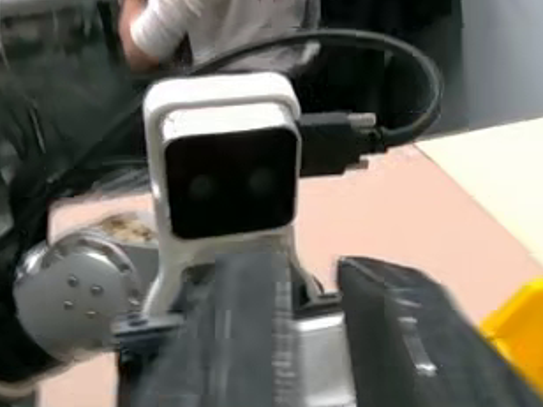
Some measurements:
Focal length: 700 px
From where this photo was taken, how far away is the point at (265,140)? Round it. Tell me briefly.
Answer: It's about 8 inches away.
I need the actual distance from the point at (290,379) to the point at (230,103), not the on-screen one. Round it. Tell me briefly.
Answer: Estimated: 6 inches.
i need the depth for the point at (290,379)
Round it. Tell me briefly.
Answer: The point at (290,379) sits about 3 inches away.
